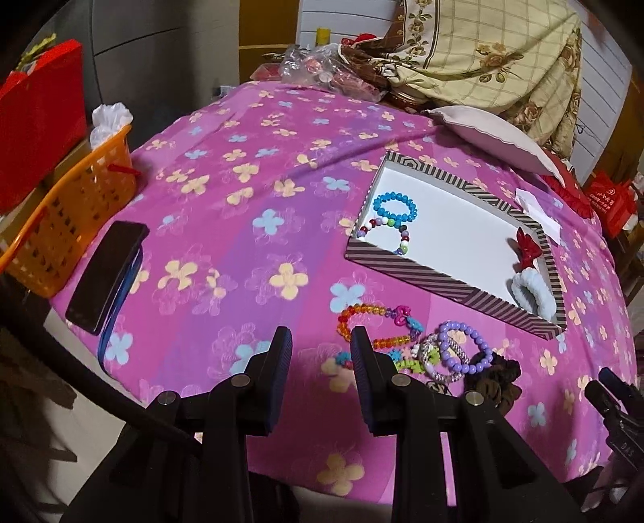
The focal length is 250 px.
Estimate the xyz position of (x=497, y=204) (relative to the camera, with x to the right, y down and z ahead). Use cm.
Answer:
(31.1, -11.8, 34.9)

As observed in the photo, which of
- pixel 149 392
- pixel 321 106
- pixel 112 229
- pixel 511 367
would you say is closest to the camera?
pixel 149 392

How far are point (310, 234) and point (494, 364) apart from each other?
260 millimetres

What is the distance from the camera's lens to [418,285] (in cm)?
26.3

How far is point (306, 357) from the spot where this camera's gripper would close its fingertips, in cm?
9.3

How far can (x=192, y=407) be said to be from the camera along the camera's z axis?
0.07m

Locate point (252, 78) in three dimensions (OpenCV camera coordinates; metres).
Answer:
(-0.281, -0.769, 0.742)

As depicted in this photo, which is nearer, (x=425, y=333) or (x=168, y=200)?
(x=425, y=333)

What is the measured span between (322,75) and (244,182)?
71.1 cm

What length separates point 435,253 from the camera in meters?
0.30

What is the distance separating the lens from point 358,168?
391mm

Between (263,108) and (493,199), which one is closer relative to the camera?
(493,199)

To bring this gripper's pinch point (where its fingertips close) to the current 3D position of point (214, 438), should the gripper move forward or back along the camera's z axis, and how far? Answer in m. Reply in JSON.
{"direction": "back", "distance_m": 0.080}

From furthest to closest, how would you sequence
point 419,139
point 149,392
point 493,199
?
point 419,139, point 493,199, point 149,392

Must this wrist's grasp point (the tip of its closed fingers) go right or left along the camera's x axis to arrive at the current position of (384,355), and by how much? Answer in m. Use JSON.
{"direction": "right", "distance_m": 0.026}

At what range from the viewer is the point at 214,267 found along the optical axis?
0.26 meters

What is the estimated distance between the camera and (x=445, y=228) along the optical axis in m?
0.33

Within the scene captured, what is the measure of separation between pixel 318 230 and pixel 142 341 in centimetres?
24.0

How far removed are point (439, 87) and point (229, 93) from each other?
0.75m

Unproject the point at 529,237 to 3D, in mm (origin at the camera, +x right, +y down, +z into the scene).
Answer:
(361, -58, 318)

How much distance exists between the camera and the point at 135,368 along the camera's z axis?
179mm

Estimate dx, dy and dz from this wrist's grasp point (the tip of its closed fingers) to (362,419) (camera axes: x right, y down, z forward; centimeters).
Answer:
(3.4, 9.3, 5.2)

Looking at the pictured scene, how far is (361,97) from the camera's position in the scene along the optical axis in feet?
2.32

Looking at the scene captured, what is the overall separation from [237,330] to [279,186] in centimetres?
21.0

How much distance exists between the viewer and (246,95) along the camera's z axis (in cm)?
54.6

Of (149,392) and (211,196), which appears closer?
(149,392)

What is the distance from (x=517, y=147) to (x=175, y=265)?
29.52 inches
